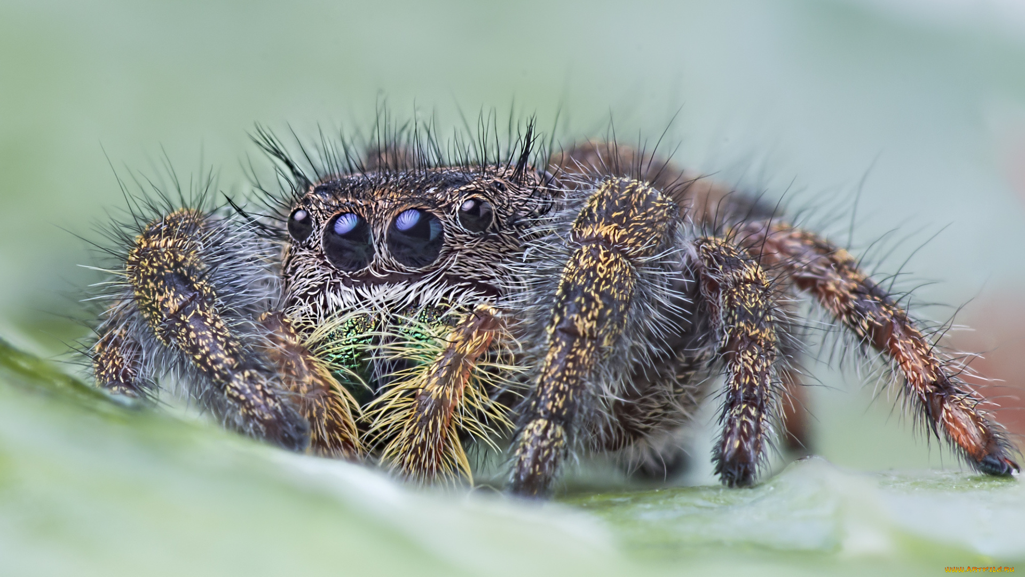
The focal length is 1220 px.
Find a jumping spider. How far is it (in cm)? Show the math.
Pixel: (498, 310)
Edge pixels: (111, 296), (950, 360)
Size in pixels = √((950 - 111)² + (360 - 296)²) = 841 px
Real size ≈ 1.1 cm
Depth = focal length · real size / size in pixels = 1220 · 1.1 / 841 = 1.6 cm
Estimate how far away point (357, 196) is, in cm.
1.7
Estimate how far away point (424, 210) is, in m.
0.02
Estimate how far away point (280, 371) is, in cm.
1.6
